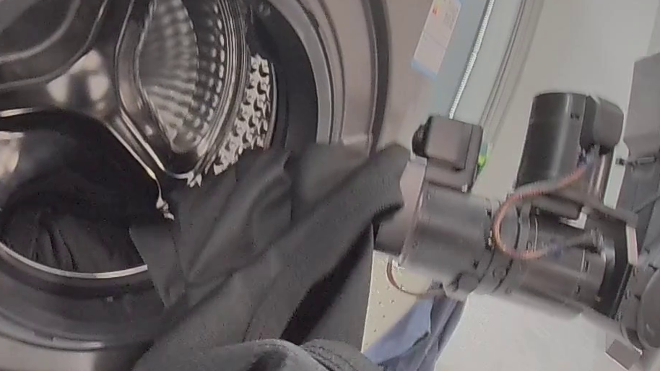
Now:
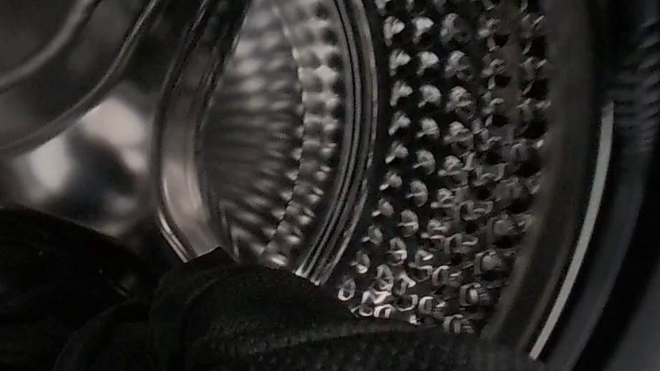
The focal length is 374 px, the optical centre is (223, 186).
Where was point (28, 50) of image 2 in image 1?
[46, 36]
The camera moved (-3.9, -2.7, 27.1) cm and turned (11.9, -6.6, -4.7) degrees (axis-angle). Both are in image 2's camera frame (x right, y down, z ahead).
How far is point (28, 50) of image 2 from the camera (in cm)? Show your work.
Match in image 1: (46, 36)
Lens distortion: too large to triangulate
Estimated depth ≈ 20.1 cm
